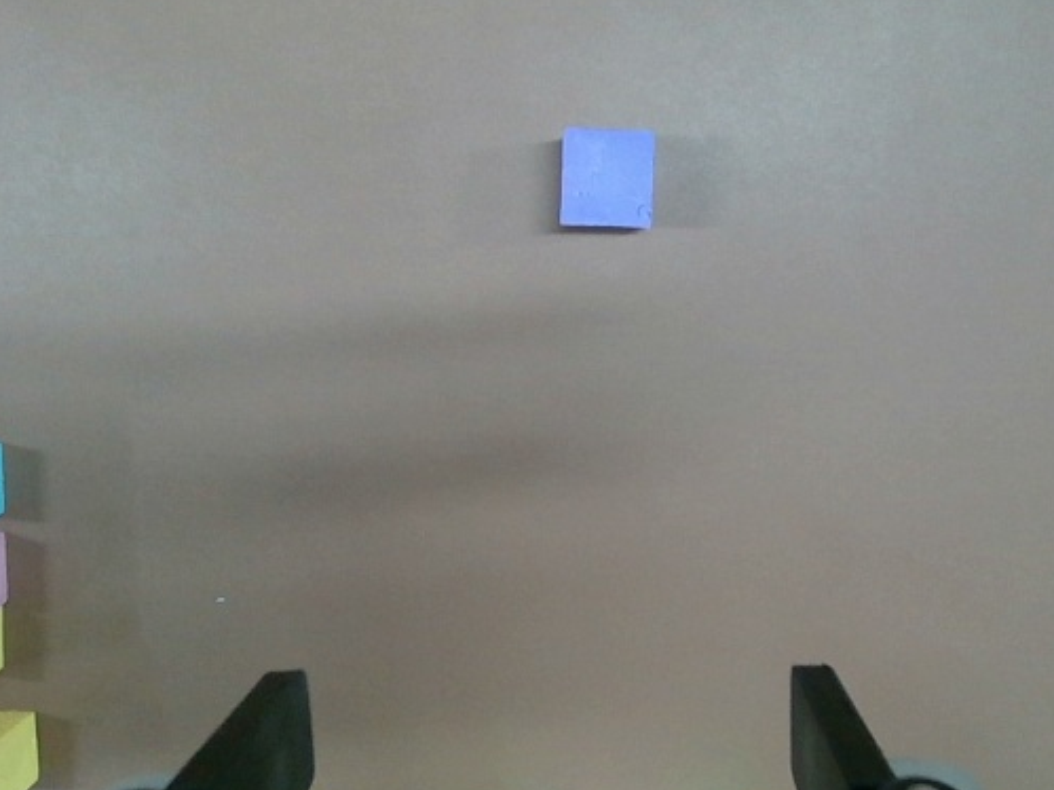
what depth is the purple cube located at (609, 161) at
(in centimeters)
52.9cm, roughly.

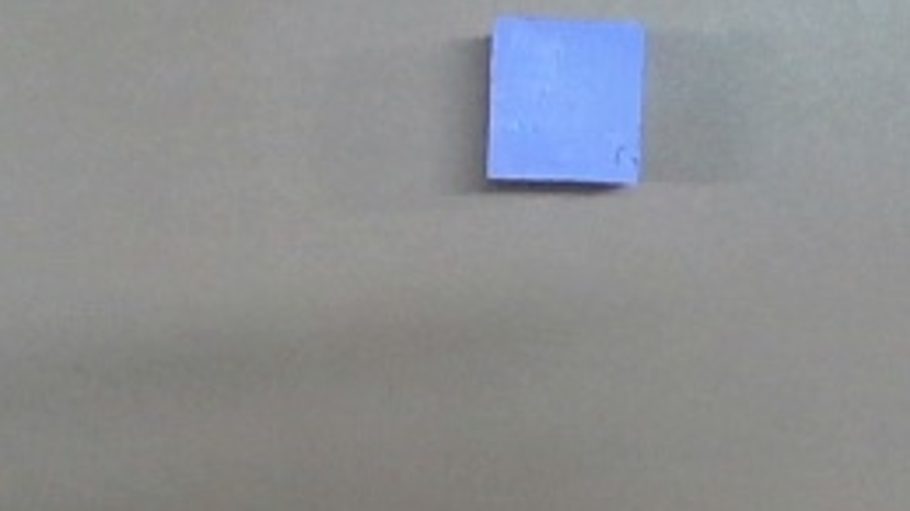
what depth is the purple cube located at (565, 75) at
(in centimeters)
52.6cm, roughly.

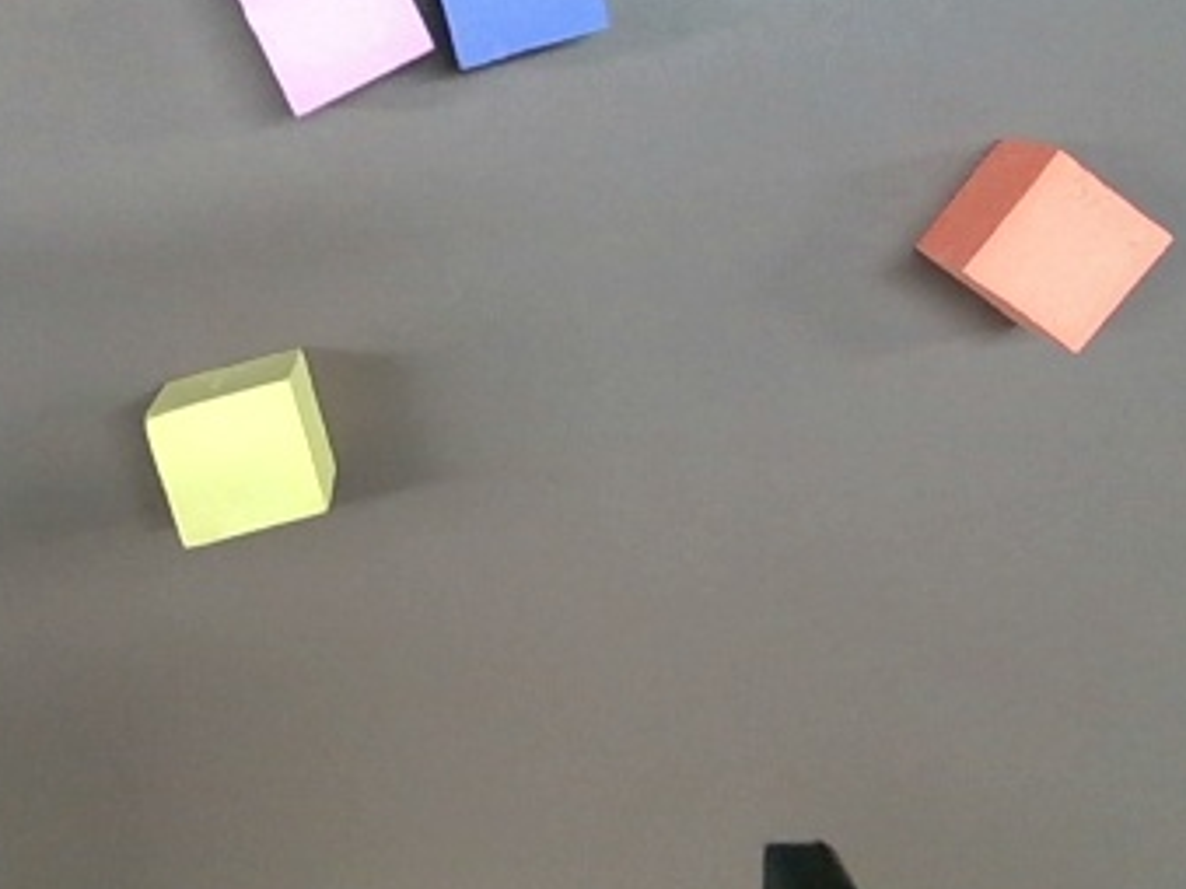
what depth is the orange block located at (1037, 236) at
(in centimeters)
53.6cm, roughly.

